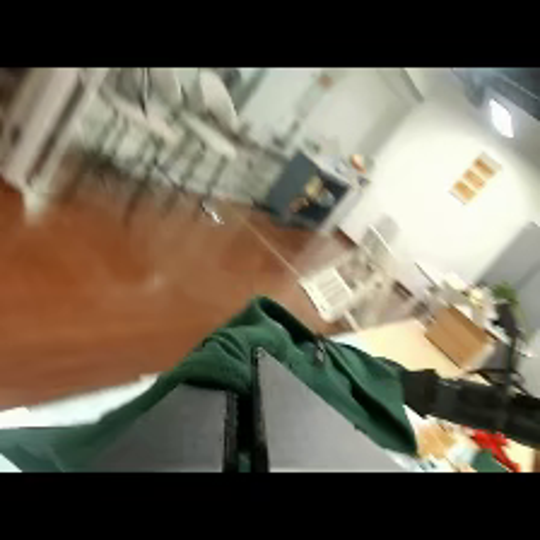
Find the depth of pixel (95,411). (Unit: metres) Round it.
0.97 m

